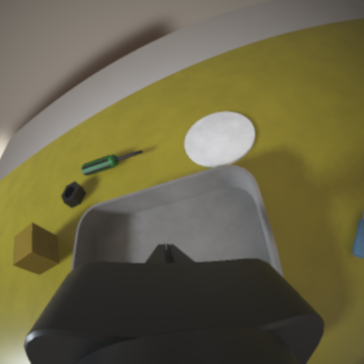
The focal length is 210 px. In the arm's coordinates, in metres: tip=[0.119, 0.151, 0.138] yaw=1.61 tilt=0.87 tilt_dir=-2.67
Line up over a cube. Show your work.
Cube: pixel (35, 250)
Where the gripper would land, going straight down: (192, 267)
Offset right in the image ≈ -0.215 m
Offset up in the image ≈ 0.028 m
Image right, in the arm's axes = (cos(yaw), sin(yaw)) = (cos(1.61), sin(1.61)) = (-0.039, 0.999)
Image up, in the arm's axes = (-sin(yaw), cos(yaw)) = (-0.999, -0.039)
Move = offset right × image right + offset up × image up = -0.215 × (-0.039, 0.999) + 0.028 × (-0.999, -0.039) = (-0.020, -0.216) m
Target = tip + move = (0.119, 0.151) + (-0.020, -0.216) = (0.099, -0.065) m
Length of the move = √((-0.020)² + (-0.216)²) = 0.217 m
Already lined up (within 0.02 m)? 0.217 ≥ 0.02, so no
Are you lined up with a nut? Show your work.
Nut: pixel (75, 197)
Where the gripper would land, going straight down: (192, 267)
Offset right in the image ≈ -0.184 m
Offset up in the image ≈ 0.129 m
Image right, in the arm's axes = (cos(yaw), sin(yaw)) = (cos(1.61), sin(1.61)) = (-0.039, 0.999)
Image up, in the arm's axes = (-sin(yaw), cos(yaw)) = (-0.999, -0.039)
Move = offset right × image right + offset up × image up = -0.184 × (-0.039, 0.999) + 0.129 × (-0.999, -0.039) = (-0.122, -0.189) m
Target = tip + move = (0.119, 0.151) + (-0.122, -0.189) = (-0.003, -0.038) m
Length of the move = √((-0.122)² + (-0.189)²) = 0.225 m
Lined up (within 0.02 m)? 0.225 ≥ 0.02, so no
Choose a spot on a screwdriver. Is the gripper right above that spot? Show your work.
Screwdriver: pixel (104, 163)
Where the gripper would land, going straight down: (192, 267)
Offset right in the image ≈ -0.128 m
Offset up in the image ≈ 0.181 m
Image right, in the arm's axes = (cos(yaw), sin(yaw)) = (cos(1.61), sin(1.61)) = (-0.039, 0.999)
Image up, in the arm's axes = (-sin(yaw), cos(yaw)) = (-0.999, -0.039)
Move = offset right × image right + offset up × image up = -0.128 × (-0.039, 0.999) + 0.181 × (-0.999, -0.039) = (-0.176, -0.135) m
Target = tip + move = (0.119, 0.151) + (-0.176, -0.135) = (-0.057, 0.016) m
Length of the move = √((-0.176)² + (-0.135)²) = 0.222 m
Lined up (within 0.02 m)? 0.222 ≥ 0.02, so no
